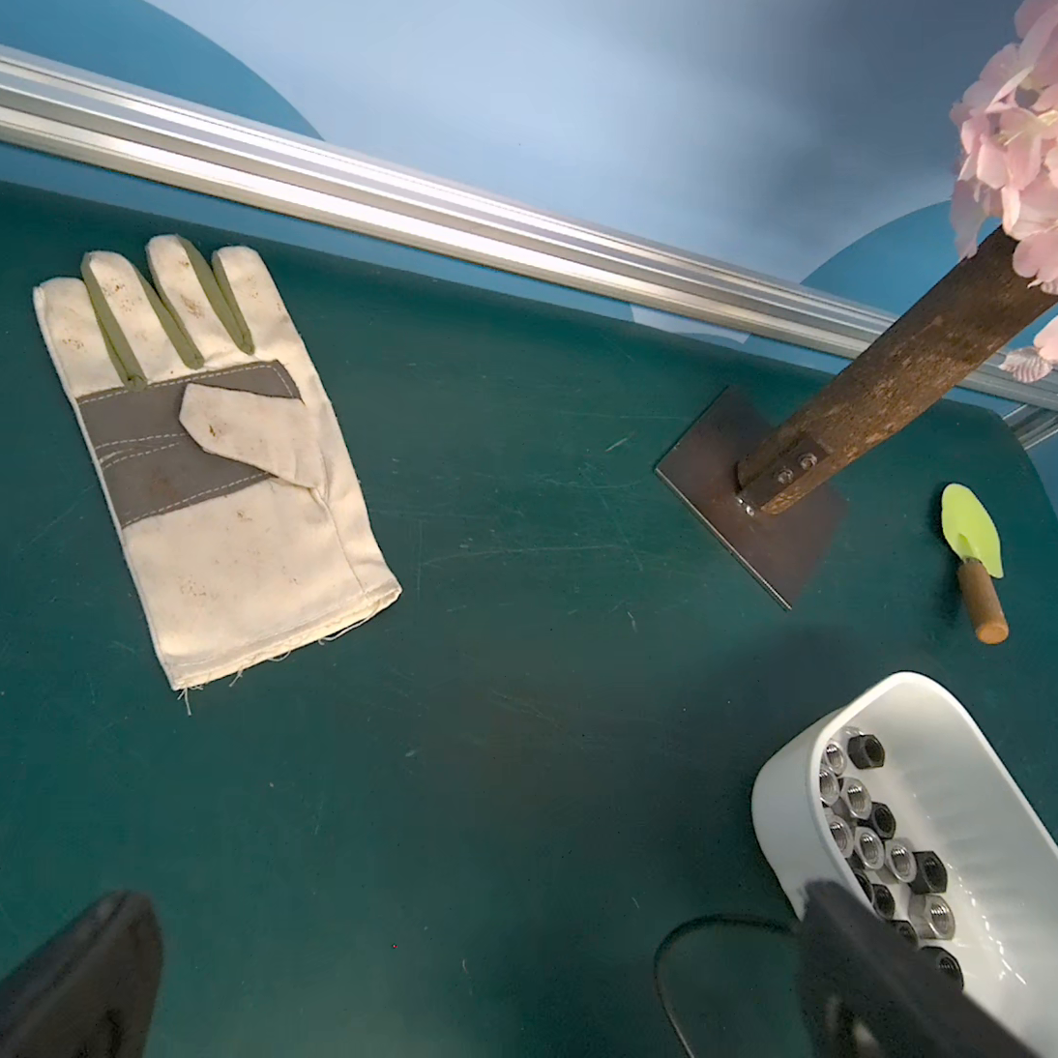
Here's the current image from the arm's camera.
In this image, is the glove narrower than 30cm?
A) Yes B) No
A
how long the glove in real life
A) 22.4cm B) 92.7cm C) 188.6cm D) 45.6cm
A
